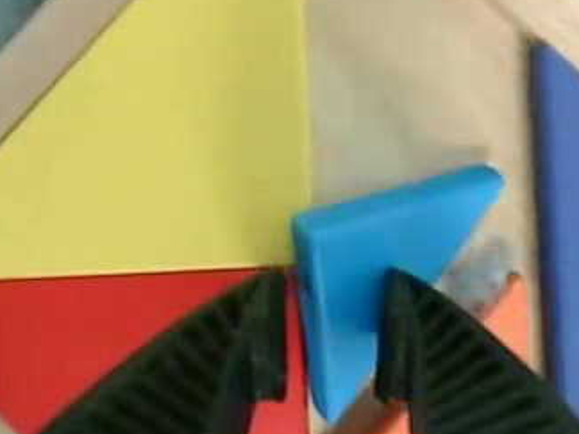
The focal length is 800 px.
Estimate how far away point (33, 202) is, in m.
0.127
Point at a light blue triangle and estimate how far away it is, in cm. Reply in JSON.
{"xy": [381, 236], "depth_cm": 12.1}
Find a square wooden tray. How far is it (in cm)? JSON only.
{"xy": [408, 59], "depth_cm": 13.4}
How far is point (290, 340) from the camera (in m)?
0.125
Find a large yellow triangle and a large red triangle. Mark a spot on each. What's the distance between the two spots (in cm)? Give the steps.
Large yellow triangle: at (151, 149), depth ≈ 12.7 cm
Large red triangle: at (61, 334), depth ≈ 12.5 cm
Offset in the image plane ≈ 3.2 cm
Depth offset = 12.7 − 12.5 = 0.2 cm
Straight-line distance = √(offset in the image plane² + depth offset²) = √(3.2² + 0.2²) = 3.2 cm
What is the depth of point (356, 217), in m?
0.119
